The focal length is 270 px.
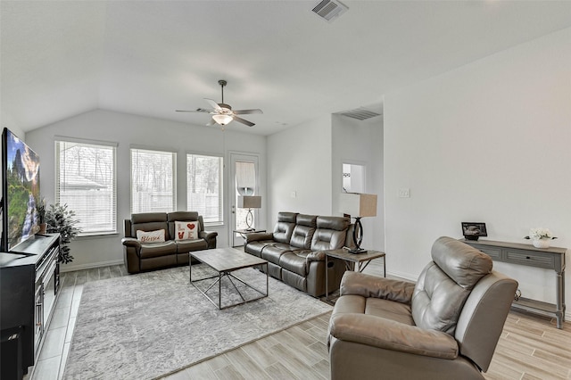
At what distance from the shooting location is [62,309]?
308 centimetres

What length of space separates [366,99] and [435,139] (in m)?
1.42

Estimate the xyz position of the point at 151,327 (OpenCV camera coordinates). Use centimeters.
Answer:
(-135, 138, 266)

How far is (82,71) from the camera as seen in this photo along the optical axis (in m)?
3.29

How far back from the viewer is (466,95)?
346 cm

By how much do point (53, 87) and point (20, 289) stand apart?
2659mm

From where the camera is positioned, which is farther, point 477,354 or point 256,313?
point 256,313

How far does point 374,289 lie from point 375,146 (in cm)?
444

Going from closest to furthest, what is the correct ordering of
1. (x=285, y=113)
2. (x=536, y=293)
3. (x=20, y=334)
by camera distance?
(x=20, y=334) < (x=536, y=293) < (x=285, y=113)

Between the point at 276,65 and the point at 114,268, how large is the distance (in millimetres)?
4428

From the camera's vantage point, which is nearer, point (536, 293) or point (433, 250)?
point (433, 250)

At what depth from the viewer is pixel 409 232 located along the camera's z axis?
4.05 metres

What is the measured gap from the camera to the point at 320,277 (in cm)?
338

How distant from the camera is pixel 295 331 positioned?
2.58 m

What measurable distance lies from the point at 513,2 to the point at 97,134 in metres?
6.15

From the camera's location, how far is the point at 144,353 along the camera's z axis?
2229mm

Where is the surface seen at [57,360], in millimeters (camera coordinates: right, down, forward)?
(-1848, 1385, 2150)

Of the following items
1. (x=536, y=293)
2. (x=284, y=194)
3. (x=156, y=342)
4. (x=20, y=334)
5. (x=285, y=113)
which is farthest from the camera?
(x=284, y=194)

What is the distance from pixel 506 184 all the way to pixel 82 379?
4.50 m

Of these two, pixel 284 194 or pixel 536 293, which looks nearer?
pixel 536 293

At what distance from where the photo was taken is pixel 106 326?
269 cm

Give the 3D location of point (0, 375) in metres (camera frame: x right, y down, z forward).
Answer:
(-1.82, 1.18, 1.69)

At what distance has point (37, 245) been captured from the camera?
2775 millimetres
